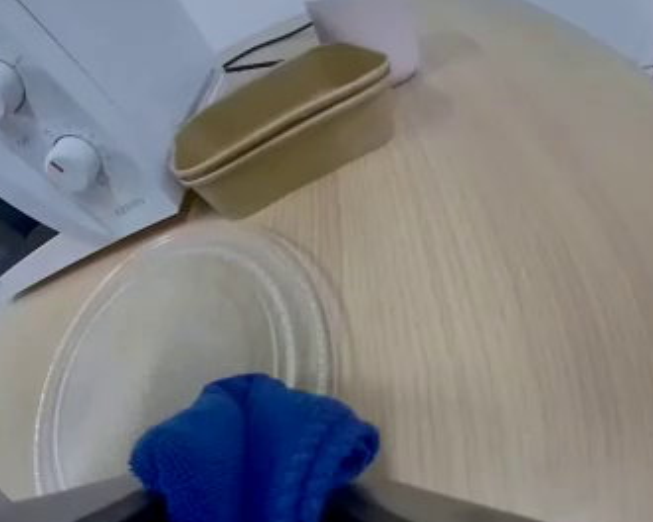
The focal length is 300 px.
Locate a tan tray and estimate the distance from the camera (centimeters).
(287, 123), 17.7 cm
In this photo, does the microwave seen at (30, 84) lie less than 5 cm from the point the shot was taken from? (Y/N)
N
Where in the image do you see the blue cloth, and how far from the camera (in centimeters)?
(258, 447), 7.9 cm
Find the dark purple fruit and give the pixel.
The camera can't see the dark purple fruit from here.
